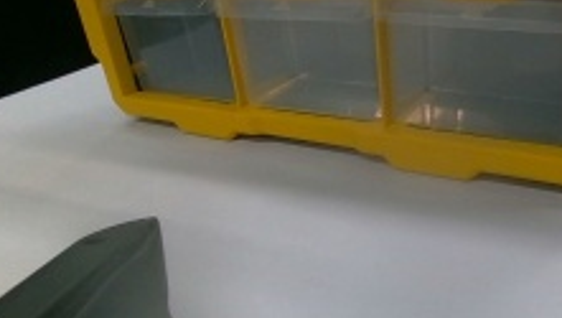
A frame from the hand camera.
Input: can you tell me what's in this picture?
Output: a yellow-framed organizer with see-through compartments sits on a white surface, with a dark grey gripper finger poking in at the lower left.
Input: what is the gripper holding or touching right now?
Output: nothing that i can see
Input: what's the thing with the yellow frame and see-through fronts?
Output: a small parts organizer
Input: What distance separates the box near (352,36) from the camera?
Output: Somewhere near 13.7 in.
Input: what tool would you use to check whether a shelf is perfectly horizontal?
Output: a spirit level
